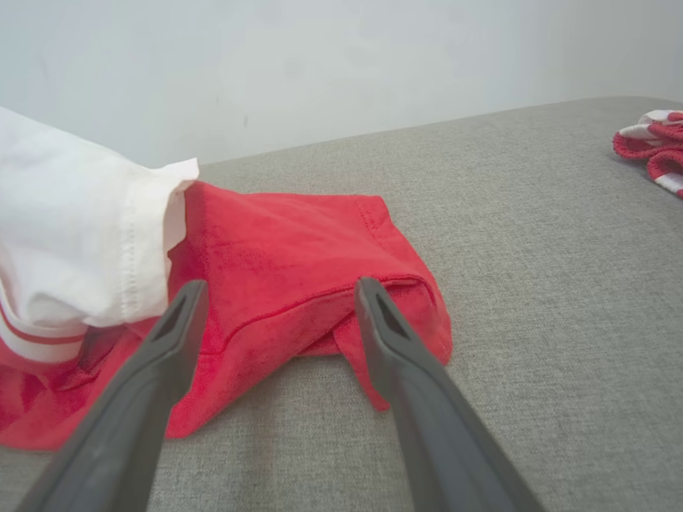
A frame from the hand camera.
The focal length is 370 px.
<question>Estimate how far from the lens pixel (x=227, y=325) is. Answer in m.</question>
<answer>0.151 meters.</answer>
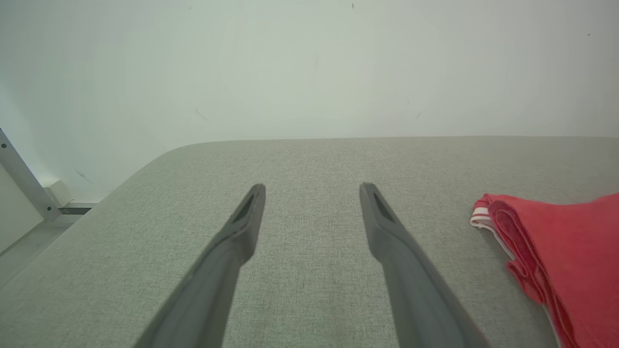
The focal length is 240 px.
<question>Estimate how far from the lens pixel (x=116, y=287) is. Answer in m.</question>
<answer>0.212 meters.</answer>
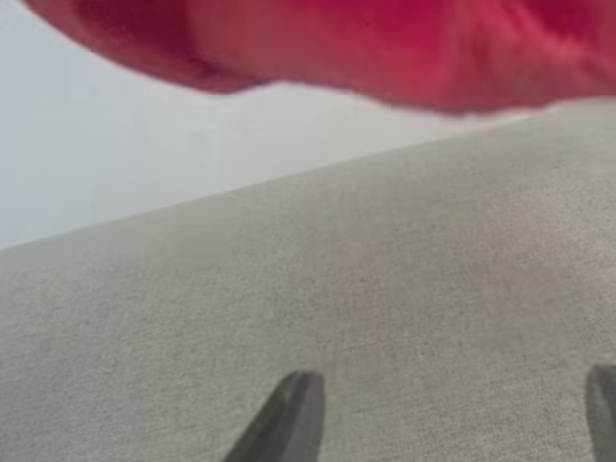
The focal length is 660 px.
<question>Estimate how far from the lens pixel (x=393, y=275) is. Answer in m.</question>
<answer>0.288 meters.</answer>
